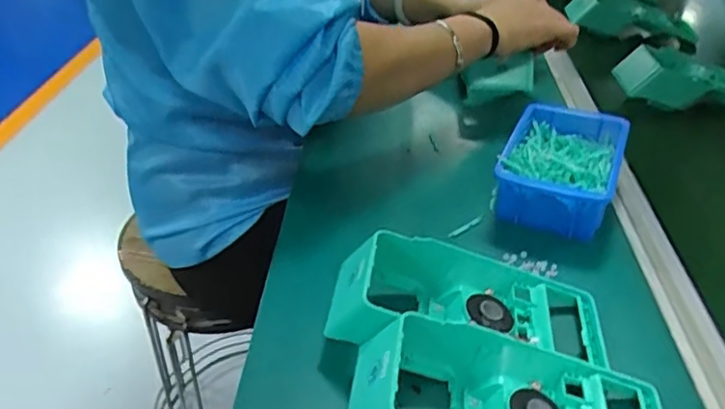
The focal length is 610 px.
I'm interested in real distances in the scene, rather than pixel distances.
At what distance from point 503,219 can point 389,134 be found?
0.594ft

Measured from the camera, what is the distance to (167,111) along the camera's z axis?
65.7cm

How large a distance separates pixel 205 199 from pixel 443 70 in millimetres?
307

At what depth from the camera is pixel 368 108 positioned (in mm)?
548

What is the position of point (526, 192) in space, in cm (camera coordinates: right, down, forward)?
(13.8, -1.0, 51.0)

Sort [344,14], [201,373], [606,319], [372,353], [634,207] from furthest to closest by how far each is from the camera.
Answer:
[201,373]
[634,207]
[344,14]
[606,319]
[372,353]

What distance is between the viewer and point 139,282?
858mm

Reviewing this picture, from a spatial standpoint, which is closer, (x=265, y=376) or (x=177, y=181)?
(x=265, y=376)

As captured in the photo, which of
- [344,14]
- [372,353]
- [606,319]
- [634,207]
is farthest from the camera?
[634,207]

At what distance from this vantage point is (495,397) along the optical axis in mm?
378

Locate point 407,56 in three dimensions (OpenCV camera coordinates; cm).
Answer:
(4.1, -13.4, 55.3)

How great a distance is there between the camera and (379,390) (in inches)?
13.63

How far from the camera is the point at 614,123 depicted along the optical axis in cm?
58.0

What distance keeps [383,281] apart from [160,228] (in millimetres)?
368

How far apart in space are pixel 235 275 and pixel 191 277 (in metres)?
0.059

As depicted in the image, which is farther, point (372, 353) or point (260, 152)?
point (260, 152)

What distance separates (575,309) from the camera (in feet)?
1.480

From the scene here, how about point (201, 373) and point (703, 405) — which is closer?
point (703, 405)

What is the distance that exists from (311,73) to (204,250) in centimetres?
32.7

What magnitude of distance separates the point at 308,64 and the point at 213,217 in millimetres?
297

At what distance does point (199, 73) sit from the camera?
55.1cm

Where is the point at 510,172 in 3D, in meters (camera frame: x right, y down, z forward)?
(0.126, -0.027, 0.517)

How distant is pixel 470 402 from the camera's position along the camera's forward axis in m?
0.386
